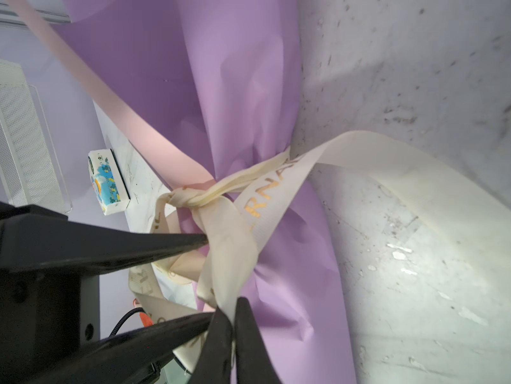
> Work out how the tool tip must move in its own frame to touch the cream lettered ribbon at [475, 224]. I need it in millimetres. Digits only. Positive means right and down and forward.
109, -31, 15
